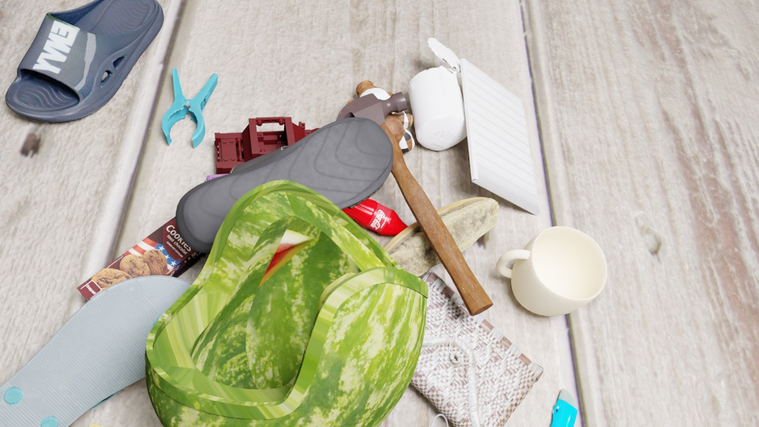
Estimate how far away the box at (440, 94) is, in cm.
80.2
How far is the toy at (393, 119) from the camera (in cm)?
77.8
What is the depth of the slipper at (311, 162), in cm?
62.6
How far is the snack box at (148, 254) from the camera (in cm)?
62.8
